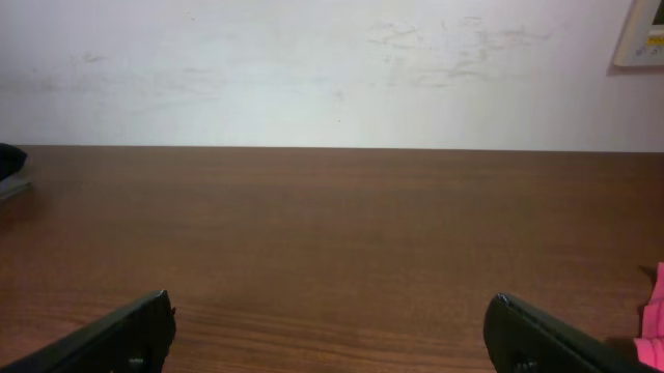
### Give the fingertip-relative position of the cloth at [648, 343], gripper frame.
23.2 cm right, 13.5 cm down and 10.4 cm forward from the fingertips.

